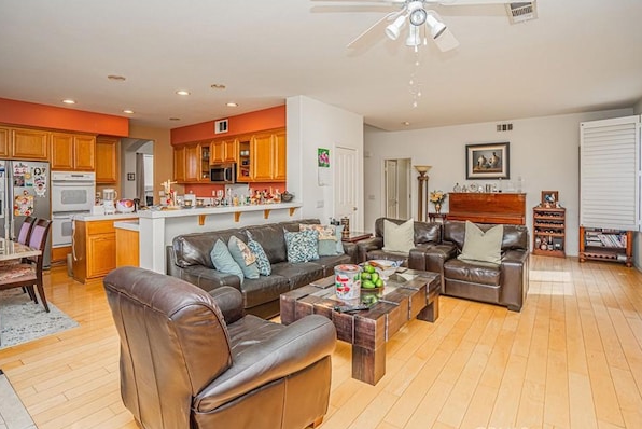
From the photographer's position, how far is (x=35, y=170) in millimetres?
5560

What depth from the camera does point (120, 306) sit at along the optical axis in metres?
1.65

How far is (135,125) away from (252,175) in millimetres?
3031

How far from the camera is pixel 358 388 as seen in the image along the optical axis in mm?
2381

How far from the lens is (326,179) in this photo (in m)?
5.84

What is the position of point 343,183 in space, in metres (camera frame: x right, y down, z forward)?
(0.39, -0.53, 6.30)

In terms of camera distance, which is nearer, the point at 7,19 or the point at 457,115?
the point at 7,19

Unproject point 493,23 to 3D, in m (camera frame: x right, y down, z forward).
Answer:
(1.40, -1.54, 2.91)

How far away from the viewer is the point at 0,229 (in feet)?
17.2

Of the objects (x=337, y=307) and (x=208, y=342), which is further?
(x=337, y=307)

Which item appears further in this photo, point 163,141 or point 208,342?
point 163,141

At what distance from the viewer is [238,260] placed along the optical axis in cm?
345

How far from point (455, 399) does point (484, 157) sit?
20.5 feet

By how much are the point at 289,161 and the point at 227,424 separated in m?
4.35

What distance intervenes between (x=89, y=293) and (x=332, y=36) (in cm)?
408

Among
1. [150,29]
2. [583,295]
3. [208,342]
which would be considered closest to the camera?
[208,342]

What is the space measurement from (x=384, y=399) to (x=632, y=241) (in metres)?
5.84

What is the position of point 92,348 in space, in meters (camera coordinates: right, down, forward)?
(-1.86, 1.09, 2.97)

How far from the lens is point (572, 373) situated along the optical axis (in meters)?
2.53

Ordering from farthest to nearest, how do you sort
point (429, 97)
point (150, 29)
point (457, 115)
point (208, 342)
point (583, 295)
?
1. point (457, 115)
2. point (429, 97)
3. point (583, 295)
4. point (150, 29)
5. point (208, 342)

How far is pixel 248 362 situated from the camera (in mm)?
1532

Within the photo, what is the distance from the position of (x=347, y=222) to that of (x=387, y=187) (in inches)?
147

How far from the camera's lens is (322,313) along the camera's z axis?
2570 millimetres
